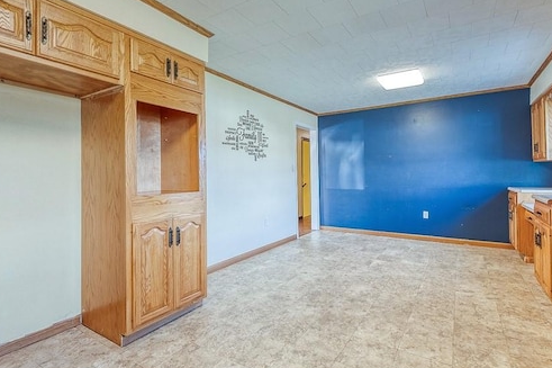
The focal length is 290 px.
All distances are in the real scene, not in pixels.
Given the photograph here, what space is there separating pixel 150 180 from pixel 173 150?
353mm

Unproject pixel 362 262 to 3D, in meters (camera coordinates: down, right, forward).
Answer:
(1.01, 1.13, 3.83)

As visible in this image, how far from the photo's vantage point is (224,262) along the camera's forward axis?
3811mm

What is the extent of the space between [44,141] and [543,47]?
15.1 feet

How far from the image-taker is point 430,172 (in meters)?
4.90

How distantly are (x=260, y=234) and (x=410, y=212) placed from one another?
8.80 feet

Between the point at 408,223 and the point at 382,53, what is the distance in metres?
3.21

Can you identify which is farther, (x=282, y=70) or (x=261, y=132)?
(x=261, y=132)

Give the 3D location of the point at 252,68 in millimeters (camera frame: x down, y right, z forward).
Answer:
(-1376, -272, 3447)

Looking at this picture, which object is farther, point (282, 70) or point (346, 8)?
point (282, 70)

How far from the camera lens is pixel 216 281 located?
3.32 metres

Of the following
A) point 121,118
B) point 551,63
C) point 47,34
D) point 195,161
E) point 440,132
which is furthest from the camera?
point 440,132

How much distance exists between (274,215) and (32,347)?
126 inches

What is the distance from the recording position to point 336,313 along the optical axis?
8.17ft

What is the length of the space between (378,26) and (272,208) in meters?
3.06

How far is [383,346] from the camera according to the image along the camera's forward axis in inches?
78.7

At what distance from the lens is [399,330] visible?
219 cm

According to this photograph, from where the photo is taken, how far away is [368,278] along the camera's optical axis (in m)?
3.26

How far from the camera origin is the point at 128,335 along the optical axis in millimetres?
2126

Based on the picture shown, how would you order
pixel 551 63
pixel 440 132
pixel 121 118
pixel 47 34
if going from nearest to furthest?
pixel 47 34 → pixel 121 118 → pixel 551 63 → pixel 440 132

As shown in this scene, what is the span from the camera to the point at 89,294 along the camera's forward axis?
2374mm

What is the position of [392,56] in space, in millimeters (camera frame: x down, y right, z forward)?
(-1376, 1267, 3073)

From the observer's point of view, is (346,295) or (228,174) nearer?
(346,295)
